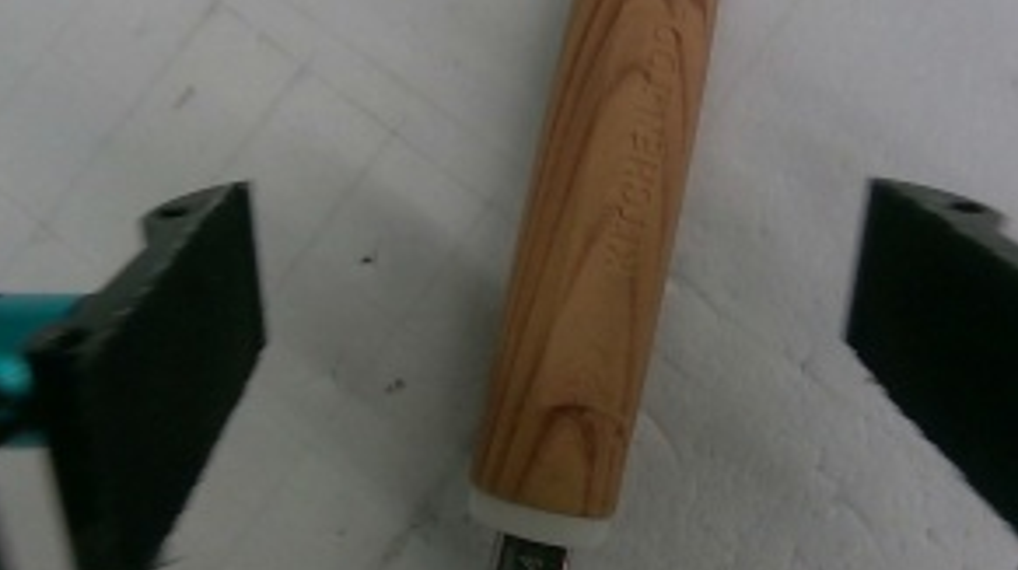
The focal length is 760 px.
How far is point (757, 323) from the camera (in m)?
0.117
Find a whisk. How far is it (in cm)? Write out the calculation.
Position in the image: (620, 141)
Opposite edges: (534, 177), (681, 206)
Size in pixels = sqrt((681 - 534)^2 + (206 - 177)^2) = 150 px
Real size: about 2.1 cm
Distance from the camera = focal length * real size / size in pixels = 760 * 2.1 / 150 = 10.6 cm
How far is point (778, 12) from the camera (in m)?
0.123
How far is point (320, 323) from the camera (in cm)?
12.1
